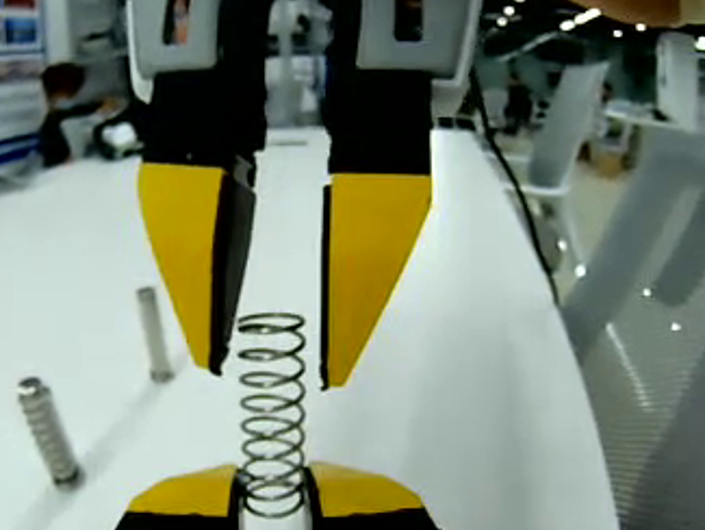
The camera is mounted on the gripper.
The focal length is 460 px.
Quick one: depth of the point at (285, 64) (inches)? Just the number. 86.5
The point at (309, 268) to the point at (285, 64), how far (inches)? Just the number. 81.9
Which is closer: the point at (606, 518), the point at (309, 268)? point at (606, 518)
